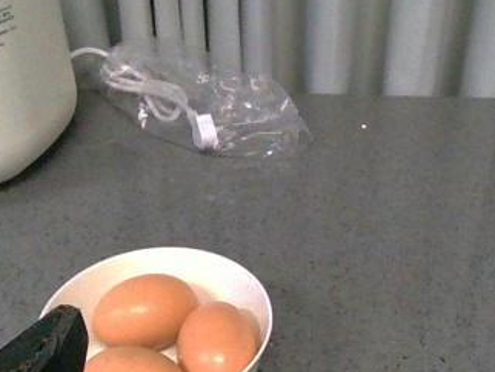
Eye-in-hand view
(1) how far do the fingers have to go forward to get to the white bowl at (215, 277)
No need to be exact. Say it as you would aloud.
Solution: twenty-one centimetres
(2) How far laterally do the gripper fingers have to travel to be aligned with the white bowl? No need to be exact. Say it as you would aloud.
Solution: left by four centimetres
